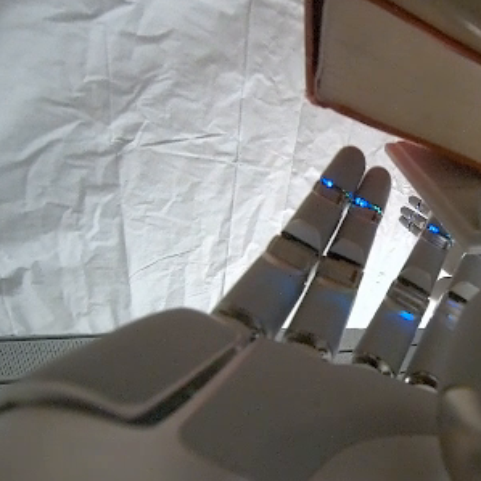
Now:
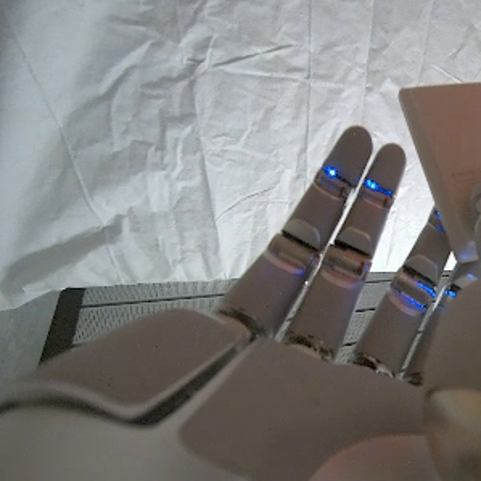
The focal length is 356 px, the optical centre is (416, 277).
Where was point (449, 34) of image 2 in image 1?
[369, 137]
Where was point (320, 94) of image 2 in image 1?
[247, 175]
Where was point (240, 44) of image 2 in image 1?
[170, 130]
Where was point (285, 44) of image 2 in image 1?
[215, 133]
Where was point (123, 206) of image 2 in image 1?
[27, 260]
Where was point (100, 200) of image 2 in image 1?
[2, 254]
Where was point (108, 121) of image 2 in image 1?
[23, 184]
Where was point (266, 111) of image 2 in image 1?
[191, 186]
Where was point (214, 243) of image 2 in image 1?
[126, 298]
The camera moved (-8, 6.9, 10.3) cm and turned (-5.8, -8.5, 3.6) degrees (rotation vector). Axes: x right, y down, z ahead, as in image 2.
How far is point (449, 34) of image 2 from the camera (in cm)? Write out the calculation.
In image 1: (369, 137)
Lens distortion: small, but non-square pixels can throw off triangulation
Estimated depth ≈ 74.8 cm
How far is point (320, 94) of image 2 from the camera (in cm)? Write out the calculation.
In image 1: (247, 175)
Lens distortion: small, but non-square pixels can throw off triangulation
Estimated depth ≈ 72.0 cm
